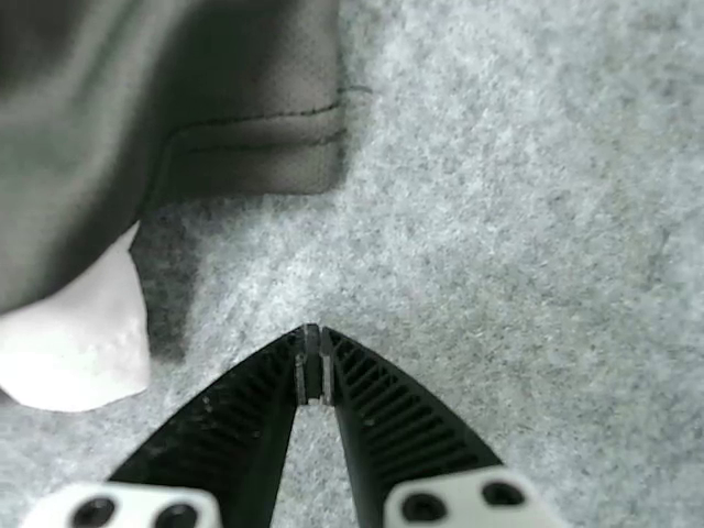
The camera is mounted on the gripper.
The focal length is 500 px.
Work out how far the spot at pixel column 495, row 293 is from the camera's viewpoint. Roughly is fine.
13 cm
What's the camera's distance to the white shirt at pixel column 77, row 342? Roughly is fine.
10 cm
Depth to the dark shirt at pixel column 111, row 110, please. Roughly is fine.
7 cm
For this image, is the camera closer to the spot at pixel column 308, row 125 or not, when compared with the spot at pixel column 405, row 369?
yep
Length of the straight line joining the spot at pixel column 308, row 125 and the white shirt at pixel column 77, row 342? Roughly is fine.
6 cm
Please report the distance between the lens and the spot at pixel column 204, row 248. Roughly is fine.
12 cm
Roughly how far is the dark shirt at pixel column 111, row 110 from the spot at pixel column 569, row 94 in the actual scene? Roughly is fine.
10 cm
